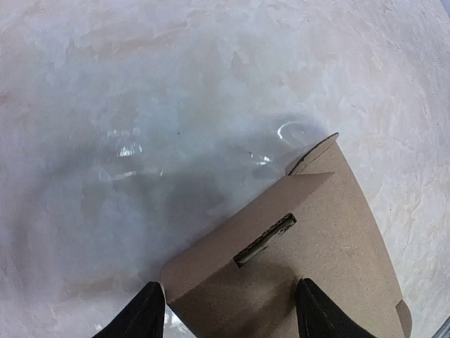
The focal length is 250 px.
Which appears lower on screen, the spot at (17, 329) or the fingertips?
The spot at (17, 329) is lower in the image.
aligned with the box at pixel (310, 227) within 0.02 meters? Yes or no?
No.
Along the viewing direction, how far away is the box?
The distance from the camera to the box is 0.099 meters.
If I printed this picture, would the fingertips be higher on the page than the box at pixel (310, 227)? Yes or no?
No.
